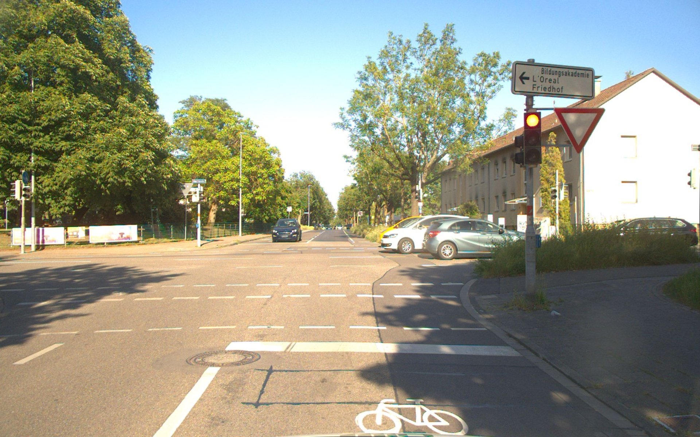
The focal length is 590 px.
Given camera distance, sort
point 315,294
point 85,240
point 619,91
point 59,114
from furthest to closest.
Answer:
point 619,91
point 85,240
point 59,114
point 315,294

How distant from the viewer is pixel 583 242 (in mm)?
14575

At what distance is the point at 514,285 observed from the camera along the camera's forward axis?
40.3 ft

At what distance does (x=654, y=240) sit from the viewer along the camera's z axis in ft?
47.8

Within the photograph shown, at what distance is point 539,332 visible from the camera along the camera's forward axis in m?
7.72

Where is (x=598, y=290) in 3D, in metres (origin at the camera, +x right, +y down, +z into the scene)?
(4.34, 1.28, 10.52)

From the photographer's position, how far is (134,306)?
1035 centimetres

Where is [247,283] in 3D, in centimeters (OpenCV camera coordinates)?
(-248, 150, 1354)

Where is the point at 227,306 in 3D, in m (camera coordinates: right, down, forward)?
(-2.17, 1.48, 9.98)

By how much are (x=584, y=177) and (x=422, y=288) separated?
1102 inches

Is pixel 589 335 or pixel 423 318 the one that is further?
pixel 423 318

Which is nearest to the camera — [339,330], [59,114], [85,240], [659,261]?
[339,330]

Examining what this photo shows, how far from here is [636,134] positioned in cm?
3738

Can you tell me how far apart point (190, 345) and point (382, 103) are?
30.4 meters

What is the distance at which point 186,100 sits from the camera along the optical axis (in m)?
75.9

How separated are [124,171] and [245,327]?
23.7 metres

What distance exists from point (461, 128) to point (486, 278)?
22.6 metres

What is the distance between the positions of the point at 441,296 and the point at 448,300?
0.61 metres

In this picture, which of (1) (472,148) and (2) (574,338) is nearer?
(2) (574,338)

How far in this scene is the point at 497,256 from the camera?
14371mm

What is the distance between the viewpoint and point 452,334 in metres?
7.79

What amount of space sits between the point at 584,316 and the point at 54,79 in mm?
29273

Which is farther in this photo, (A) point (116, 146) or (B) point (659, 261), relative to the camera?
(A) point (116, 146)
